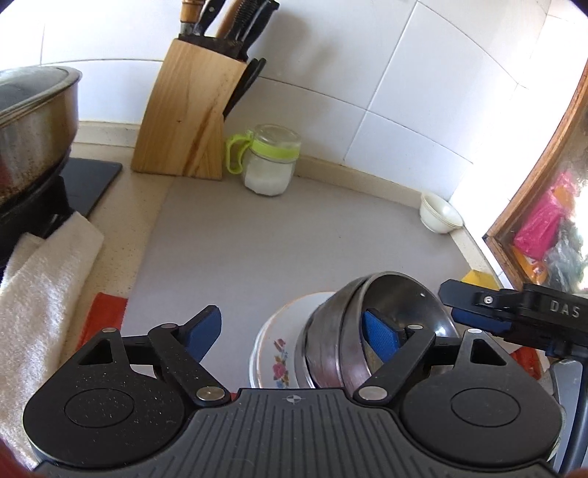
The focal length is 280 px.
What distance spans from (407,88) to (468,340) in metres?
0.495

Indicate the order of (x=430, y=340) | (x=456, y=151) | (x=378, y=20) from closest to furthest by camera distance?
1. (x=430, y=340)
2. (x=378, y=20)
3. (x=456, y=151)

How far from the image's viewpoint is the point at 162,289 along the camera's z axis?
10.22 inches

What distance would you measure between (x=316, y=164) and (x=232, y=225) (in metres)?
0.234

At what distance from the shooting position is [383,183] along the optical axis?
558 mm

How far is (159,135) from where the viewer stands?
1.131 ft

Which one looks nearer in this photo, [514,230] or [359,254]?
[359,254]

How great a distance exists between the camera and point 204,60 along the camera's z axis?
0.919 feet

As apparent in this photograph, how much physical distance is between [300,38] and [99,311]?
46.2 centimetres

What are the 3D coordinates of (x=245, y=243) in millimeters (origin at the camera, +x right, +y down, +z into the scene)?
(-61, -8, 347)

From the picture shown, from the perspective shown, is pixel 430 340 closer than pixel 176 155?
Yes

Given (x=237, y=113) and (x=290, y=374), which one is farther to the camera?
(x=237, y=113)

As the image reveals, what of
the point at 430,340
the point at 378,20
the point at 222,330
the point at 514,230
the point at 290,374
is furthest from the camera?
the point at 514,230

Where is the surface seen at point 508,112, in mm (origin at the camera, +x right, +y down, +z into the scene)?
(493, -315, 426)

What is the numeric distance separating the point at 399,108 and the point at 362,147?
0.110 m

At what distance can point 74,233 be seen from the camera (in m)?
0.236

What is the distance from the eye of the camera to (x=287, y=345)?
22.9 centimetres

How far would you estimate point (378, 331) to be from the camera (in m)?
0.123

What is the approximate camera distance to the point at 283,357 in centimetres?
22.0

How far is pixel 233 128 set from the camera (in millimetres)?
447

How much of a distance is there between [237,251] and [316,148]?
0.914 ft

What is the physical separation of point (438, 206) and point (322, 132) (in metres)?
0.330

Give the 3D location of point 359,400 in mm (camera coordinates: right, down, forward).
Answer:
(16, 37, 59)
